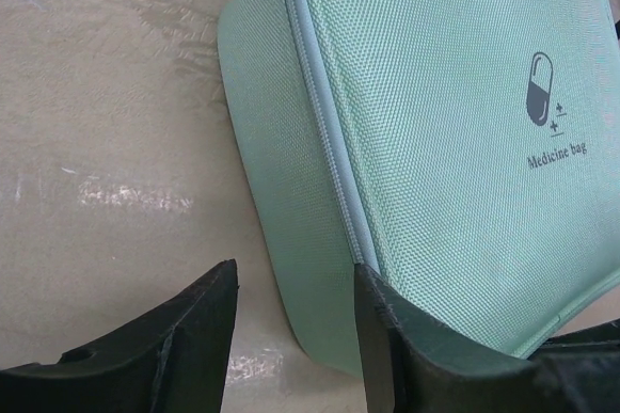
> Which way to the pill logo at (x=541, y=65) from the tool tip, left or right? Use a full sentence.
In the photo, the pill logo at (x=541, y=65) is found to the right of the gripper.
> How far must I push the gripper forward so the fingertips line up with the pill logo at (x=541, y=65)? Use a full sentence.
Along the tool axis, the pill logo at (x=541, y=65) sits beyond the tool tip by 114 millimeters.
